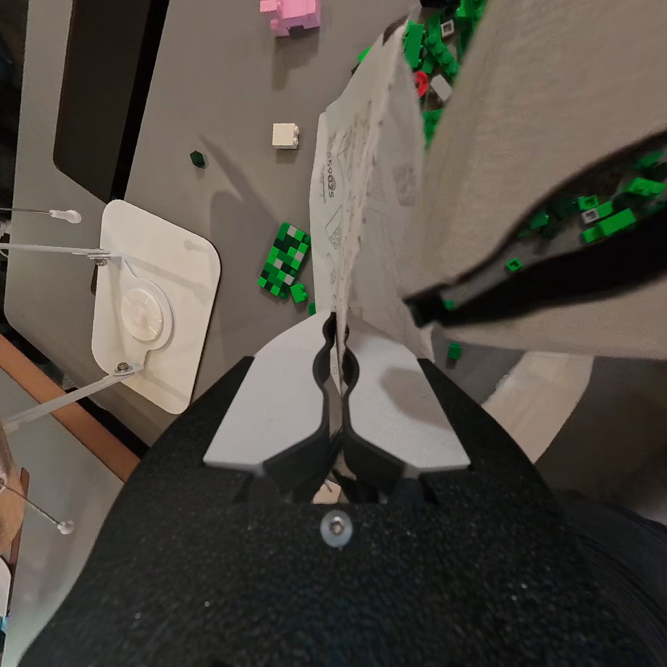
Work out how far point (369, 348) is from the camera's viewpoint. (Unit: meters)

Looks like 0.101 meters.

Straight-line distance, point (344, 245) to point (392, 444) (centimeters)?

That's roughly 6.3 centimeters.

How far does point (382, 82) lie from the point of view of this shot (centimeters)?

The camera is 7.5 centimeters from point (382, 82).

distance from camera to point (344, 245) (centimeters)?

Its depth is about 9.4 centimeters.

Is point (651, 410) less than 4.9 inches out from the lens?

no

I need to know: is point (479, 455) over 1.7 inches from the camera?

yes

